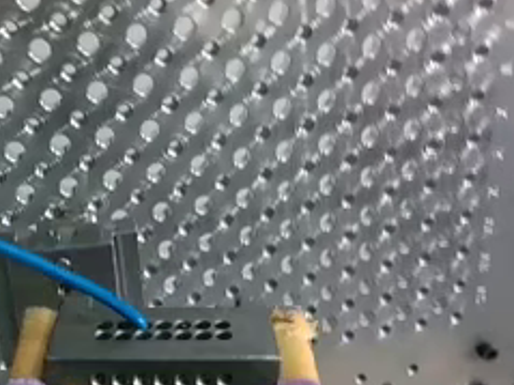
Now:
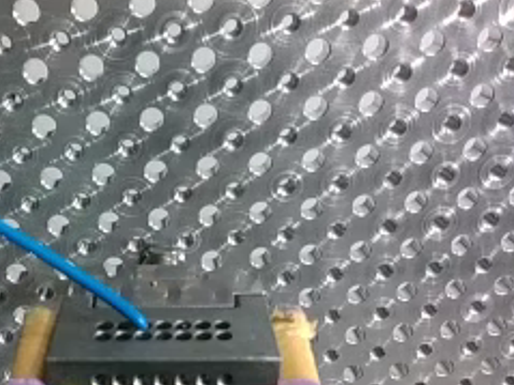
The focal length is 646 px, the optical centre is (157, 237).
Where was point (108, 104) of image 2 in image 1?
[10, 89]
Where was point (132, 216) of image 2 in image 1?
[45, 186]
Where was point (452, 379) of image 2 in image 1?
[339, 300]
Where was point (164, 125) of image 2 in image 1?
[62, 104]
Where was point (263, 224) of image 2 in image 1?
[160, 183]
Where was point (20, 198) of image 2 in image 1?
out of view
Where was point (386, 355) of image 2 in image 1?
[280, 286]
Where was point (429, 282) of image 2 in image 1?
[307, 219]
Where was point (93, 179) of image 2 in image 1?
[6, 157]
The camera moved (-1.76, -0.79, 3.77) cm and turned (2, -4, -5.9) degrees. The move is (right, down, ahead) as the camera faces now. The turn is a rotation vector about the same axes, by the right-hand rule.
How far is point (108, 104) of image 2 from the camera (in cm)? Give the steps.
Match in image 1: (10, 89)
Lens distortion: small
With the camera's turn undone = (10, 89) rotated by (-2, 4, 5.9) degrees = (72, 103)
Parallax in x = 72 - 108 = -36 px
Pixels from centre = 72 - 157 = -85 px
Depth = (focal length * move right - pixels from centre * move ahead) / parallax = (646 * (-1.76) - (-85) * 3.77) / (-36) = (-1136.96 - (-320.45)) / (-36) = -816.51 / (-36) = 22.7 cm
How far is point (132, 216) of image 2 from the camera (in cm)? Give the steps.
Match in image 1: (45, 186)
Lens distortion: small
With the camera's turn undone = (45, 186) rotated by (-2, 4, 5.9) degrees = (96, 200)
Parallax in x = 96 - 132 = -36 px
Pixels from centre = 96 - 157 = -61 px
Depth = (focal length * move right - pixels from centre * move ahead) / parallax = (646 * (-1.76) - (-61) * 3.77) / (-36) = (-1136.96 - (-229.97)) / (-36) = -906.99 / (-36) = 25.2 cm
